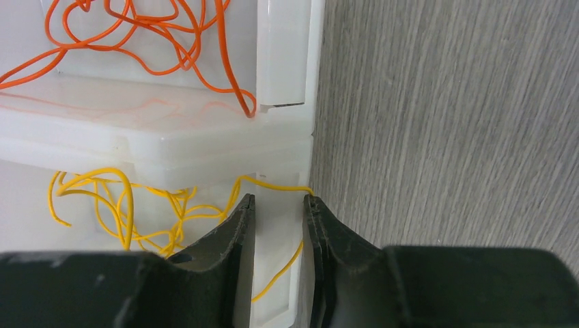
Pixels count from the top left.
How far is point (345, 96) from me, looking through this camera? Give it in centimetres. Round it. About 15 cm.
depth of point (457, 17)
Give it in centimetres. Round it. About 13 cm.
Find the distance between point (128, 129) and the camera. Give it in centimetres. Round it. About 10 cm.
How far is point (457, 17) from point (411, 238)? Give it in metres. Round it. About 0.12 m.
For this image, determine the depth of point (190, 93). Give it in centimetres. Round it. About 16 cm.
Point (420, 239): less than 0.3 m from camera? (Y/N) Y.
